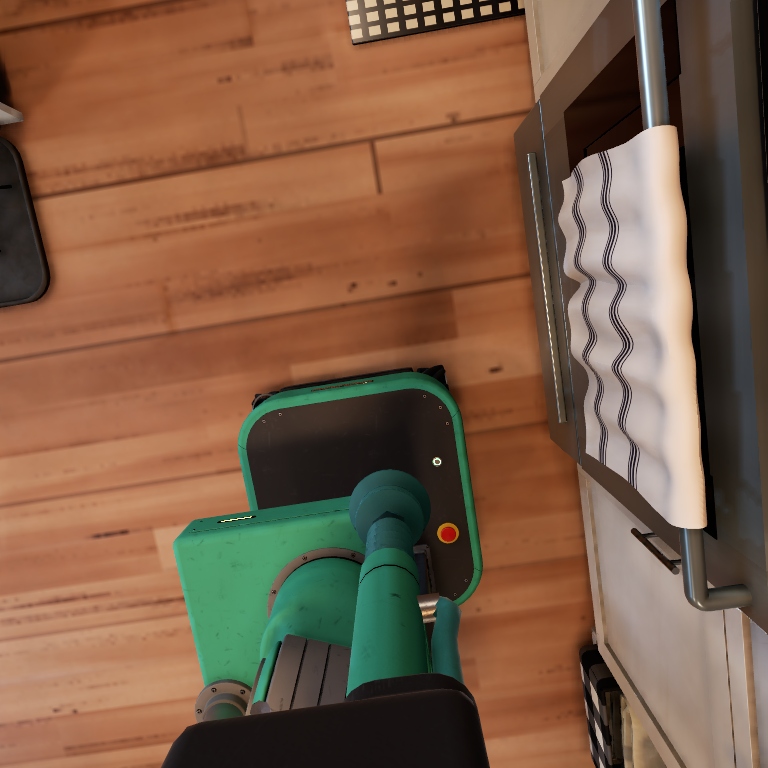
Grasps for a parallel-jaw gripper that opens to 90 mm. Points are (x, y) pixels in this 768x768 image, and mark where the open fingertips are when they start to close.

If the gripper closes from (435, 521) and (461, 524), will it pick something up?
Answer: No

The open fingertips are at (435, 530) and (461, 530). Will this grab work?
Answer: Yes

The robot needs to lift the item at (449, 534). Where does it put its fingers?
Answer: [[436, 536], [460, 530]]

